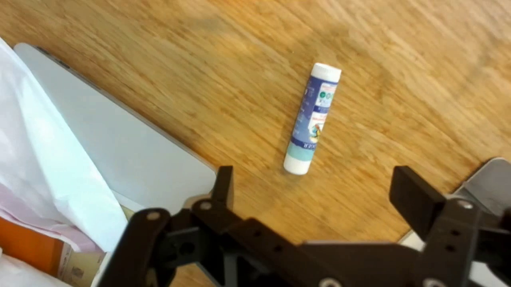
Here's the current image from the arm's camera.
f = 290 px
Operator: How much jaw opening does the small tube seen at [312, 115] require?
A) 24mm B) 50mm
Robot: A
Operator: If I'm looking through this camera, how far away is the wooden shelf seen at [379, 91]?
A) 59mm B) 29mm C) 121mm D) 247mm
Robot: D
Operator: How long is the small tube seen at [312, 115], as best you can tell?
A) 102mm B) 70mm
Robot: A
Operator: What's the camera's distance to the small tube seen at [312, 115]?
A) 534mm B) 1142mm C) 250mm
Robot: C
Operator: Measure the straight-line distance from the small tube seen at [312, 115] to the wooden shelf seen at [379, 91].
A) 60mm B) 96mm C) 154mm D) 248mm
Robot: A
